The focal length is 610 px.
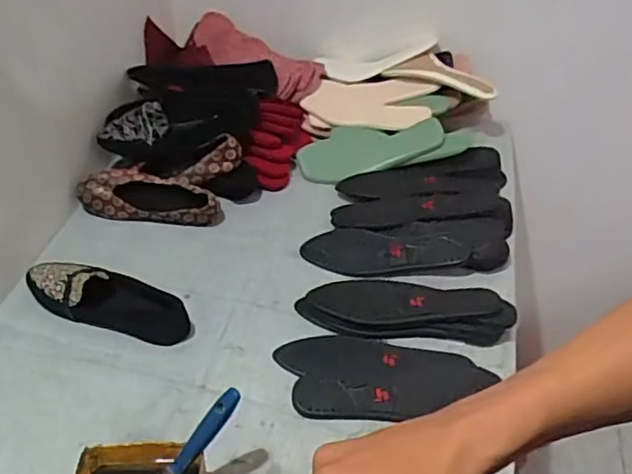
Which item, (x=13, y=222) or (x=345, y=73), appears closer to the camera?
(x=13, y=222)

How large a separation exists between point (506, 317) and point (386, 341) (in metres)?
0.15

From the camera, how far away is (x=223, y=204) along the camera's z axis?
1.01 m

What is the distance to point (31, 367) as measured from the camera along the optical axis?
2.442 ft

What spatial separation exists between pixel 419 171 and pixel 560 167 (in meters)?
0.45

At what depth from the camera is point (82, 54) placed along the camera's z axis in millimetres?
1381

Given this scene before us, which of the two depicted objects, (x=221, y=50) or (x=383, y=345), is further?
(x=221, y=50)

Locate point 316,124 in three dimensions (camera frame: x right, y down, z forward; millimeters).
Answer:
(0, -206, 1146)

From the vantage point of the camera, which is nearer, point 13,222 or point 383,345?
point 383,345

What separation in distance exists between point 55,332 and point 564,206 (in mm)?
1093

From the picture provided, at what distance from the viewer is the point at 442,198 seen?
3.243 ft

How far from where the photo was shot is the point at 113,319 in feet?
2.53

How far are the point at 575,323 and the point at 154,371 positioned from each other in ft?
3.73

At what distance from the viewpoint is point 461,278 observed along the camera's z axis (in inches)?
35.03

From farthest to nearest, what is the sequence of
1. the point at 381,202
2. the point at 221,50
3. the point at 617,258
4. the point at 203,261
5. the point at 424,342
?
the point at 617,258 > the point at 221,50 > the point at 381,202 > the point at 203,261 > the point at 424,342

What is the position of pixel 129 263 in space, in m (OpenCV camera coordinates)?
(-0.274, 0.039, 0.876)

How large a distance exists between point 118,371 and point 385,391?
1.099ft

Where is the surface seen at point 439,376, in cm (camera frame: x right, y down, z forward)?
(14.8, 16.8, 74.3)

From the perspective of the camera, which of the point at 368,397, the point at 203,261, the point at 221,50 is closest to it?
the point at 368,397

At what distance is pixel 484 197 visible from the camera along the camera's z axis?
39.34 inches

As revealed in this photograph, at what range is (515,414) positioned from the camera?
1.211 ft

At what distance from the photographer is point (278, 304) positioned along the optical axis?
33.60 inches

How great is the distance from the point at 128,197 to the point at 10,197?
175mm
